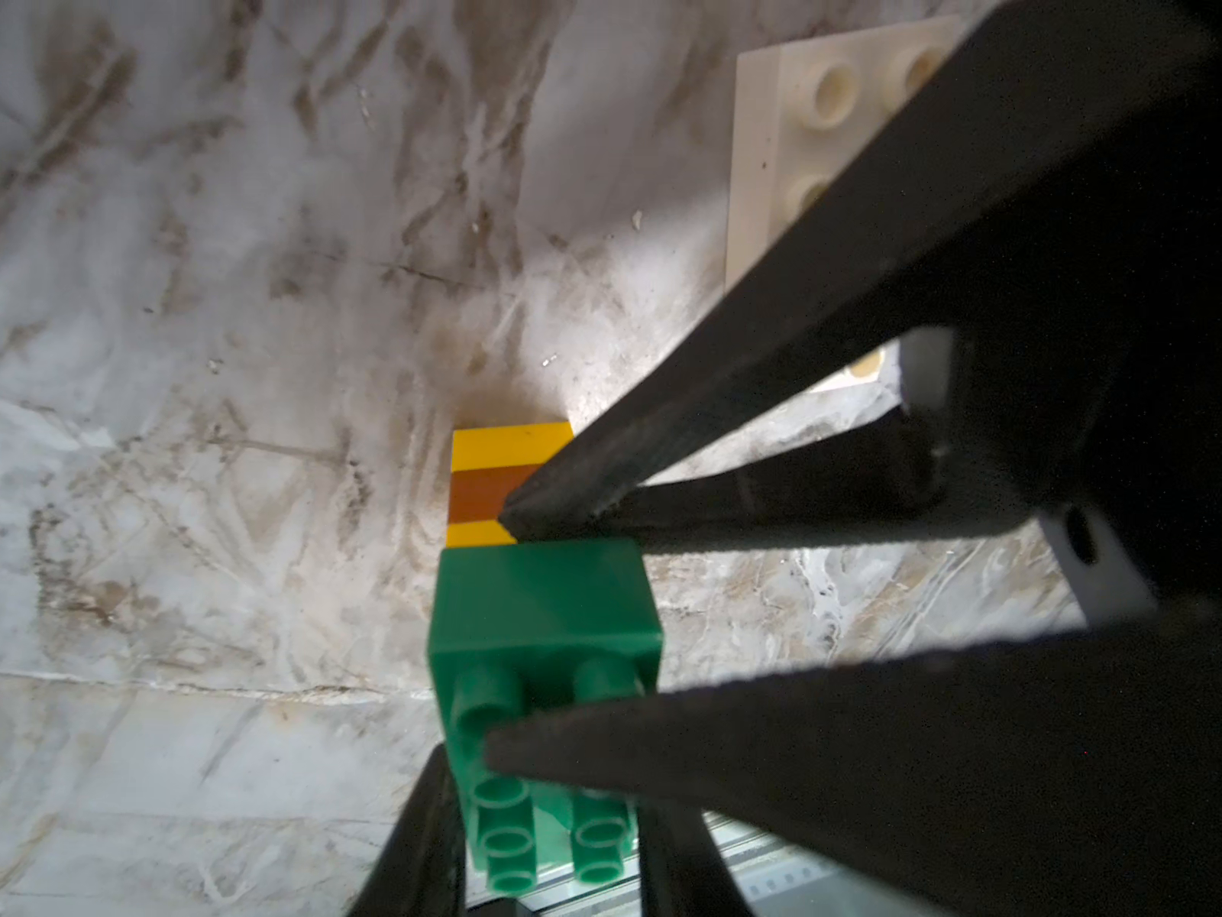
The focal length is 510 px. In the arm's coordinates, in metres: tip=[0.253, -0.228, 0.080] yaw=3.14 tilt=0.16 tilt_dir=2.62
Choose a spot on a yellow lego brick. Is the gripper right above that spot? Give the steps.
Yellow lego brick: at (496, 447)
Spot straight below the gripper: (552, 768)
Offset right in the picture ≈ -0.006 m
Offset up in the picture ≈ 0.032 m
Picture right, in the arm's axes = (cos(yaw), sin(yaw)) = (cos(3.14), sin(3.14)) = (-1.000, 0.002)
Picture up, in the arm's axes = (-sin(yaw), cos(yaw)) = (-0.002, -1.000)
Move = offset right * picture right + offset up * picture up = -0.006 * (-1.000, 0.002) + 0.032 * (-0.002, -1.000) = (0.006, -0.032) m
New position = tip + move = (0.253, -0.228) + (0.006, -0.032) = (0.259, -0.260) m
Distance to move = sqrt(0.006^2 + (-0.032)^2) = 0.033 m
Lined up (within 0.02 m)? 0.033 >= 0.02, so no
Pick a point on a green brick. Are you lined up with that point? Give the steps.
Green brick: at (542, 632)
Spot straight below the gripper: (552, 768)
Offset right in the picture ≈ -0.002 m
Offset up in the picture ≈ 0.041 m
Picture right, in the arm's axes = (cos(yaw), sin(yaw)) = (cos(3.14), sin(3.14)) = (-1.000, 0.002)
Picture up, in the arm's axes = (-sin(yaw), cos(yaw)) = (-0.002, -1.000)
Move = offset right * picture right + offset up * picture up = -0.002 * (-1.000, 0.002) + 0.041 * (-0.002, -1.000) = (0.002, -0.041) m
New position = tip + move = (0.253, -0.228) + (0.002, -0.041) = (0.255, -0.269) m
Distance to move = sqrt(0.002^2 + (-0.041)^2) = 0.041 m
Lined up (within 0.02 m)? 0.041 >= 0.02, so no
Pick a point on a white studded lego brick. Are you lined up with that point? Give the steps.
White studded lego brick: at (817, 90)
Spot straight below the gripper: (552, 768)
Offset right in the picture ≈ 0.059 m
Offset up in the picture ≈ 0.101 m
Picture right, in the arm's axes = (cos(yaw), sin(yaw)) = (cos(3.14), sin(3.14)) = (-1.000, 0.002)
Picture up, in the arm's axes = (-sin(yaw), cos(yaw)) = (-0.002, -1.000)
Move = offset right * picture right + offset up * picture up = 0.059 * (-1.000, 0.002) + 0.101 * (-0.002, -1.000) = (-0.059, -0.101) m
New position = tip + move = (0.253, -0.228) + (-0.059, -0.101) = (0.194, -0.329) m
Distance to move = sqrt((-0.059)^2 + (-0.101)^2) = 0.117 m
Lined up (within 0.02 m)? 0.117 >= 0.02, so no
